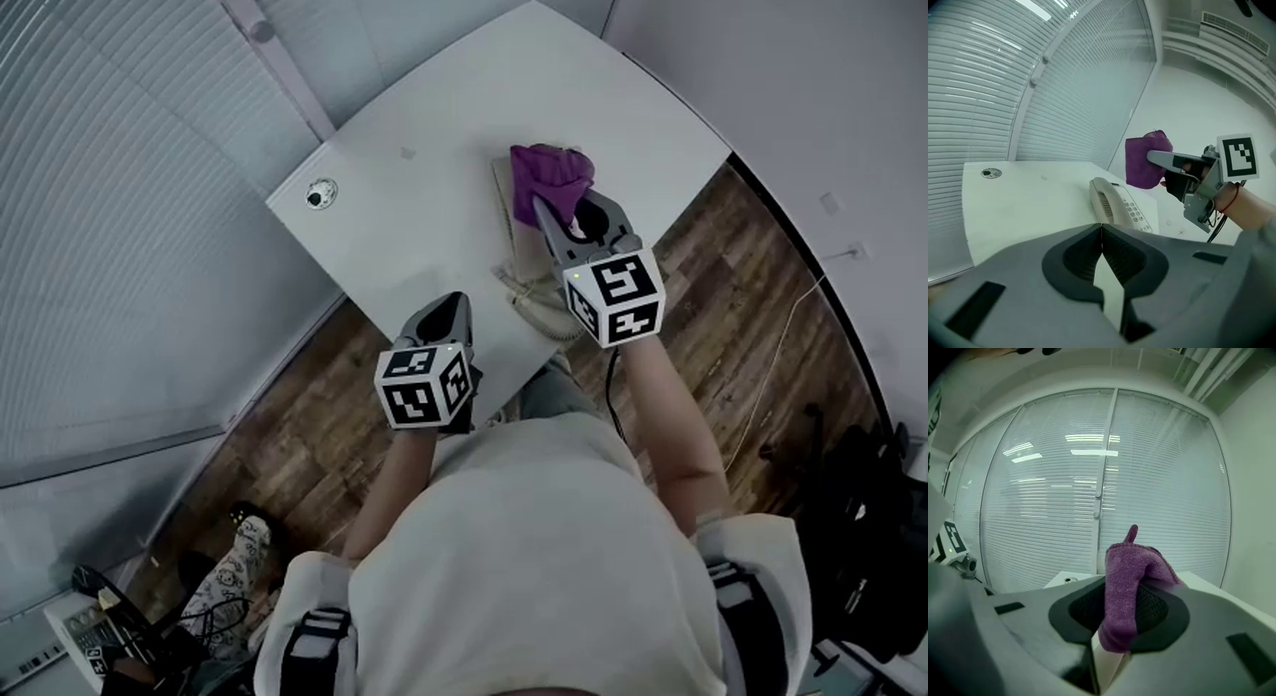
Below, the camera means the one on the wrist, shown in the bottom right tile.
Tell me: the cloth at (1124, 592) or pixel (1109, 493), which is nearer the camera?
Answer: cloth at (1124, 592)
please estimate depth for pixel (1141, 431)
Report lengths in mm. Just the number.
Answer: 567
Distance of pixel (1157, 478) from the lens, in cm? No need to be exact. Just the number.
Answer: 55
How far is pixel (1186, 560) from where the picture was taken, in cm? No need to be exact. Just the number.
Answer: 52
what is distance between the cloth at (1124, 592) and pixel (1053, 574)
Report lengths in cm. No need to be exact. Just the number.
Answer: 66
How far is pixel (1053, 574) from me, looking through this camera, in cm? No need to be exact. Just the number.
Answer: 58
